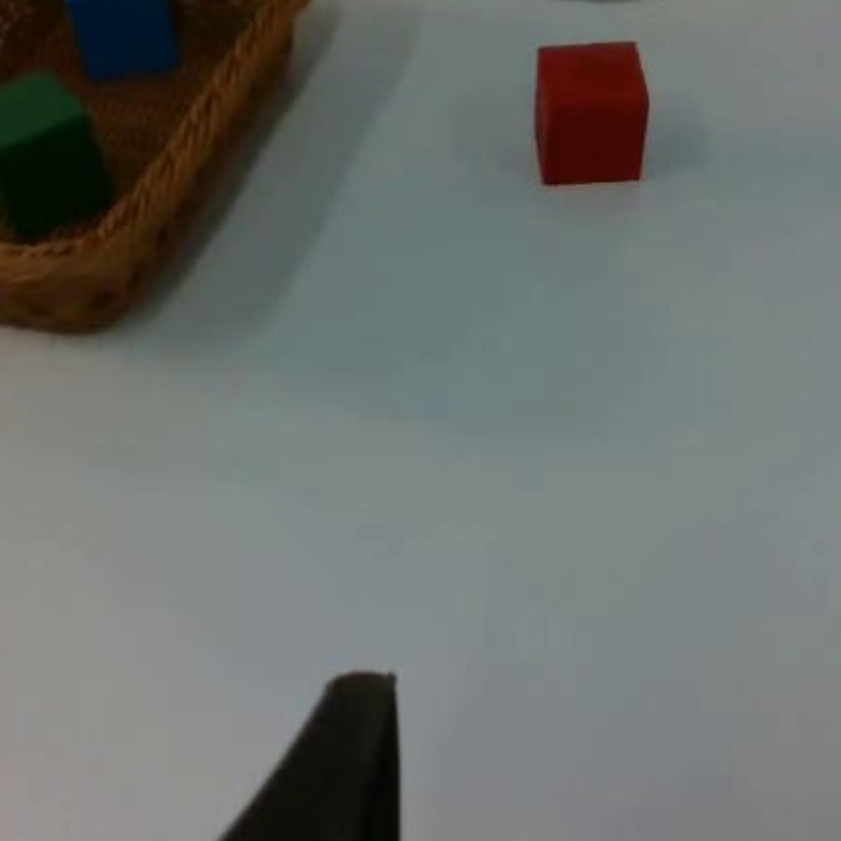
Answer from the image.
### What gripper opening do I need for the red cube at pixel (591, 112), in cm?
5.4 cm

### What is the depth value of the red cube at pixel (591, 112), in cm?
57.1 cm

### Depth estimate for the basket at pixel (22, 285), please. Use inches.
19.3 in

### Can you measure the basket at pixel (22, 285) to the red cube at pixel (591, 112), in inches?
10.7 in

